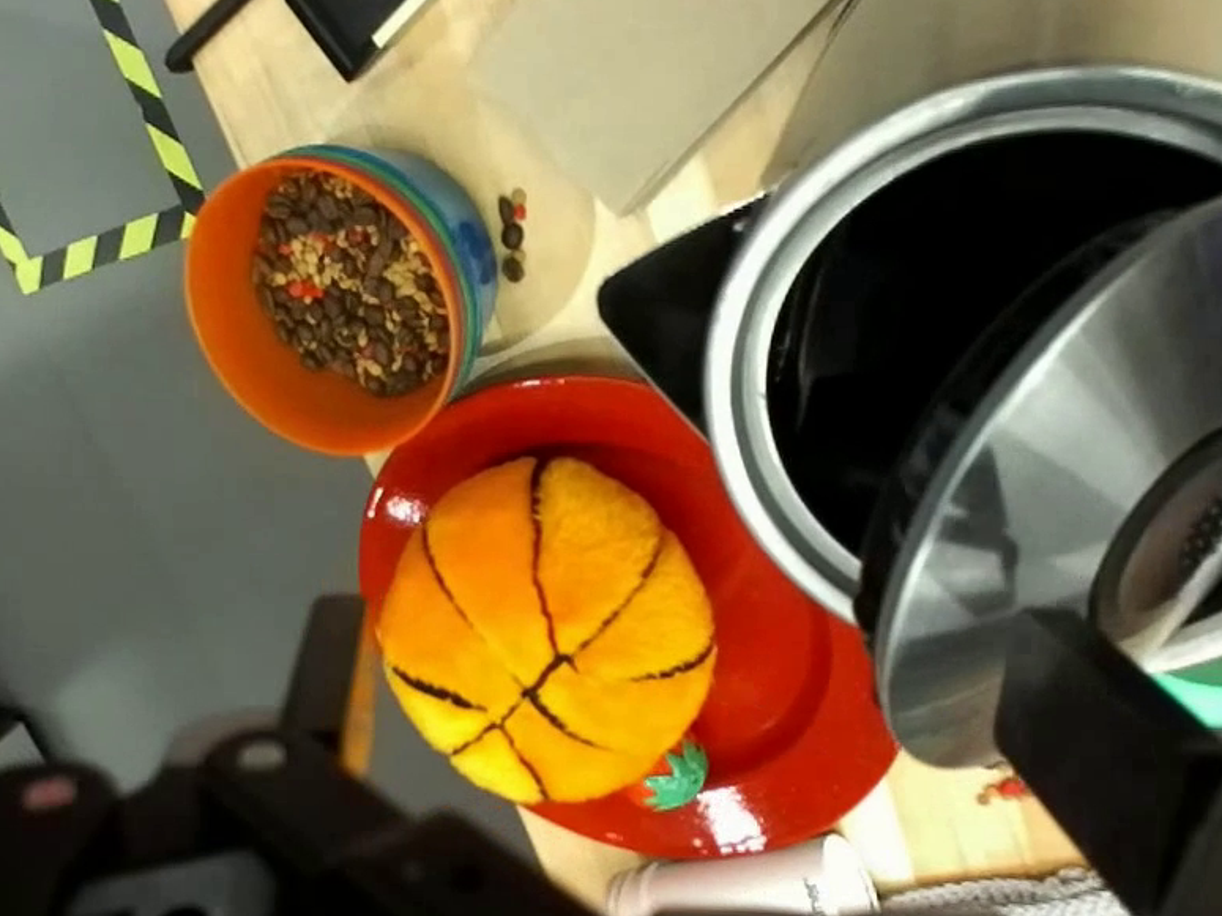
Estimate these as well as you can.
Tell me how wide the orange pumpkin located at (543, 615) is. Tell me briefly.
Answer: Close to 13.5 cm.
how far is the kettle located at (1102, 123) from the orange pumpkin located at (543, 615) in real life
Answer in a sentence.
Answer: It comes to 28.8 cm.
